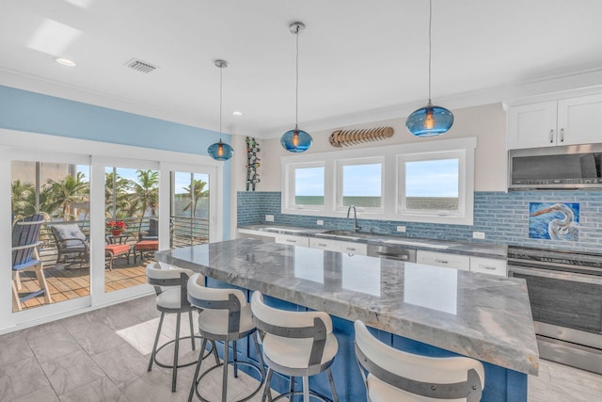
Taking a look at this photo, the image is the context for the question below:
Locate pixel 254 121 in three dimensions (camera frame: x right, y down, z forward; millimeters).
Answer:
(-759, -1288, 4871)

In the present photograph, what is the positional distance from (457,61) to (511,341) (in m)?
2.47

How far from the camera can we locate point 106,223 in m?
3.79

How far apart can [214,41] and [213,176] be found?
2828 millimetres

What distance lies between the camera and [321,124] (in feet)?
15.7

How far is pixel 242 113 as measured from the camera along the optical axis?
4.38 metres

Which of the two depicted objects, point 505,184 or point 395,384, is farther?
point 505,184

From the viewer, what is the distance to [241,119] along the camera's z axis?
469 cm

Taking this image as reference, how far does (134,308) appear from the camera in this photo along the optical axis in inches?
147

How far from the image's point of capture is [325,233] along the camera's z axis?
4211mm

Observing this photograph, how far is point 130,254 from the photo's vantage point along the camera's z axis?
407cm

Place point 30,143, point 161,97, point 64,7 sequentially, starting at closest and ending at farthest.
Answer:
point 64,7 → point 30,143 → point 161,97

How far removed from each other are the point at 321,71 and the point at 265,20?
3.13ft

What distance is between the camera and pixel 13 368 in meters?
2.46

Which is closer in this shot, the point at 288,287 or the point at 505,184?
the point at 288,287

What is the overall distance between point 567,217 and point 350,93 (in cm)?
259

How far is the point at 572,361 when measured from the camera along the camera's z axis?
8.56 ft

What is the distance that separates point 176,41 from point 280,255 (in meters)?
1.89

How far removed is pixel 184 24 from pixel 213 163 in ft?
9.40

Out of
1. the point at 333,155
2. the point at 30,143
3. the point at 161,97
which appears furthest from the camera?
the point at 333,155

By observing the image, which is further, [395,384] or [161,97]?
[161,97]

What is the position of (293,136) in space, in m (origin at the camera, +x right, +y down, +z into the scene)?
(-0.06, -0.51, 2.38)

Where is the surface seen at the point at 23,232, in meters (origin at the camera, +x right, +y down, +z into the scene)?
(-2.96, 0.33, 3.19)
